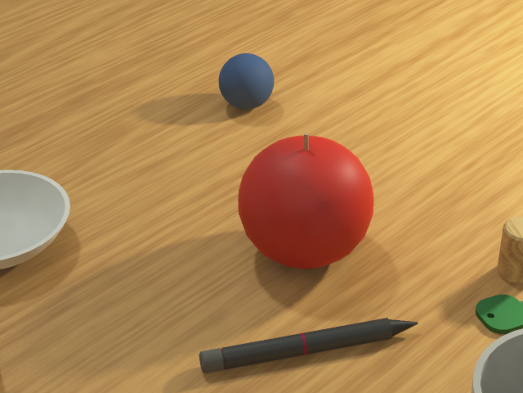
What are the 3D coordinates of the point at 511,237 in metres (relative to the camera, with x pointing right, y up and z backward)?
(0.139, -0.023, -0.592)

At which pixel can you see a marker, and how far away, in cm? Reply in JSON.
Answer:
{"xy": [301, 344], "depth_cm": 55.7}

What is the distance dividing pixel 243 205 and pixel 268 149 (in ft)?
0.115

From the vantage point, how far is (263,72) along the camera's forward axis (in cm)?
74.5

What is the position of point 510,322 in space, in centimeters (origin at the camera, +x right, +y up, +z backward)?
(13.5, -6.8, -57.8)

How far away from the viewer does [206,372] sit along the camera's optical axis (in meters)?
0.552

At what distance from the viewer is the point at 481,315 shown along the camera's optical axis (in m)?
0.583

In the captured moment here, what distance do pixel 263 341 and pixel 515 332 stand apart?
15.0cm

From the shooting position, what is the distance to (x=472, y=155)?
2.347ft

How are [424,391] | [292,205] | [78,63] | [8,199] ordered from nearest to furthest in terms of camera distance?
[424,391] → [292,205] → [8,199] → [78,63]

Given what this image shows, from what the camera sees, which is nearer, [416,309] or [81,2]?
[416,309]

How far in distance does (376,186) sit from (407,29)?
0.223 metres

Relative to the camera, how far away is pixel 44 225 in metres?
0.650

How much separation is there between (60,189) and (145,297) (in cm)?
9.6

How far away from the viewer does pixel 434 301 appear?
597 mm

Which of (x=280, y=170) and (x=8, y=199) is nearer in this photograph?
(x=280, y=170)

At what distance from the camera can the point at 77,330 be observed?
58.3cm

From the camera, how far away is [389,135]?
29.01 inches
